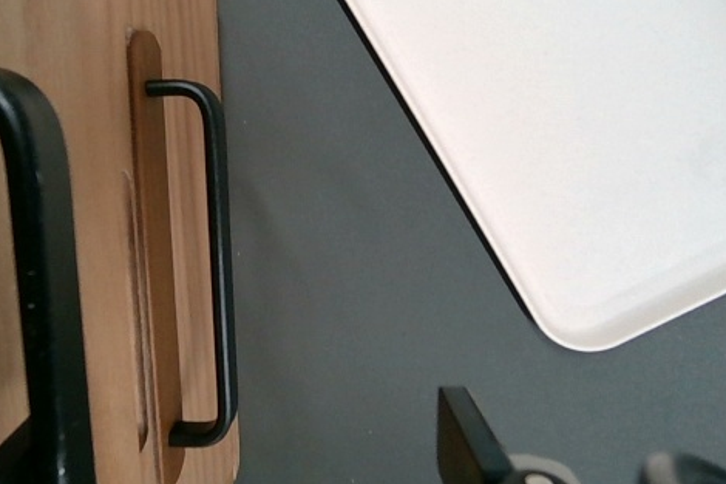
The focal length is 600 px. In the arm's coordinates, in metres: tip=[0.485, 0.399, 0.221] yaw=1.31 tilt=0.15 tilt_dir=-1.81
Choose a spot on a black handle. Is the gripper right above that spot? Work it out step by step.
Black handle: at (187, 433)
Going straight down, the gripper lands at: (333, 228)
Gap right in the picture ≈ -0.056 m
Gap up in the picture ≈ -0.072 m
Picture right, in the arm's axes = (cos(yaw), sin(yaw)) = (cos(1.31), sin(1.31)) = (0.258, 0.966)
Picture up, in the arm's axes = (-sin(yaw), cos(yaw)) = (-0.966, 0.258)
Move = gap right · picture right + gap up · picture up = -0.056 · (0.258, 0.966) + (-0.072) · (-0.966, 0.258) = (0.055, -0.073) m
Goal = tip + move = (0.485, 0.399) + (0.055, -0.073) = (0.540, 0.326) m
Length of the move = √(0.055² + (-0.073)²) = 0.091 m
Lined up (within 0.02 m)? 0.091 ≥ 0.02, so no
